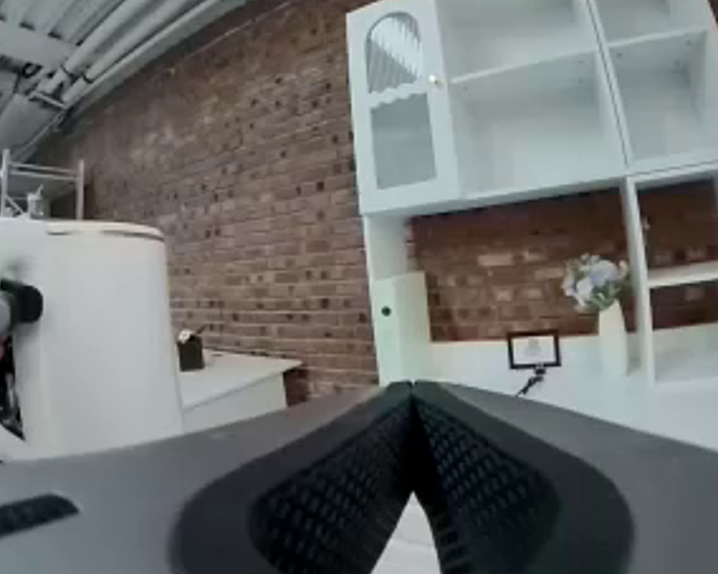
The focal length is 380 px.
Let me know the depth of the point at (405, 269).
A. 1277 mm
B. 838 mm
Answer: A.
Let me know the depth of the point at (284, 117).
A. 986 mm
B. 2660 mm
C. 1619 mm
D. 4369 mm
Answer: C.
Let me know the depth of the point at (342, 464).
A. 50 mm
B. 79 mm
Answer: B.
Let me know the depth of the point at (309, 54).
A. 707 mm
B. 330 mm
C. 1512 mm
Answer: C.
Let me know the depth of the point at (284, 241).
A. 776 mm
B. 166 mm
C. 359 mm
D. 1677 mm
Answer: D.
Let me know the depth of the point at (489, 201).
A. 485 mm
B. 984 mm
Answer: B.
